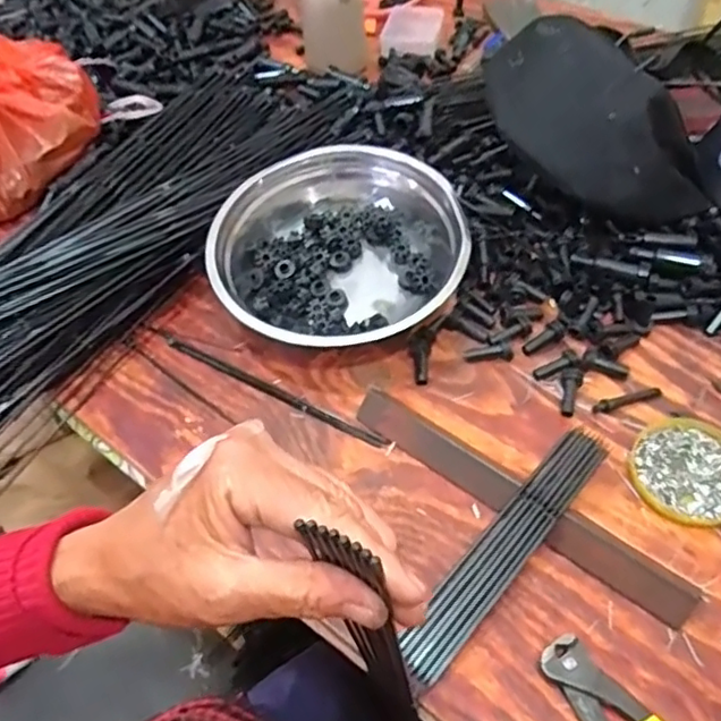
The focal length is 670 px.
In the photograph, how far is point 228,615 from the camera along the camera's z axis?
0.247m

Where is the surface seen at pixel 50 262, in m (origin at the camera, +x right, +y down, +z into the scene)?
(-0.281, -0.088, 0.611)

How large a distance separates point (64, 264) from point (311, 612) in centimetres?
47.1

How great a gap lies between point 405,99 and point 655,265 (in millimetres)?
392

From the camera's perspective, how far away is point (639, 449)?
49.3 centimetres

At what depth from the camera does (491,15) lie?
1.013 metres

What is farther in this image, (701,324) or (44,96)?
(44,96)

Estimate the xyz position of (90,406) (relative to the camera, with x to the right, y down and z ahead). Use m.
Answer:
(-0.226, 0.039, 0.560)

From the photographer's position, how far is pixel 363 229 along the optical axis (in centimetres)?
64.9

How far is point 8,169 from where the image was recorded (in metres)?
0.708

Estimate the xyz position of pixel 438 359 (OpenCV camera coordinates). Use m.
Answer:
(0.067, 0.000, 0.570)

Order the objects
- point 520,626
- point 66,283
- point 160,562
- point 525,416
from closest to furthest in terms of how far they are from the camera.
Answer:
point 160,562 → point 520,626 → point 525,416 → point 66,283

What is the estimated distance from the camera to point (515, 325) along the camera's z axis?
22.91 inches

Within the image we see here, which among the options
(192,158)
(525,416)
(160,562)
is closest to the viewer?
(160,562)

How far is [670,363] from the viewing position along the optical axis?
559 millimetres

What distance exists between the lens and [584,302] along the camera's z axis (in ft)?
1.903

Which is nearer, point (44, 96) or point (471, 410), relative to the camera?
point (471, 410)

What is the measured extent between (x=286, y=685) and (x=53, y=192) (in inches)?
21.86

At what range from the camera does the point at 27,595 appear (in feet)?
0.881

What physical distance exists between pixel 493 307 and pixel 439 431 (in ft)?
0.470

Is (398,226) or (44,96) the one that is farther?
(44,96)

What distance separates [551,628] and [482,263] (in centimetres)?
33.7

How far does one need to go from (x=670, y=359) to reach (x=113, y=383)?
0.472m
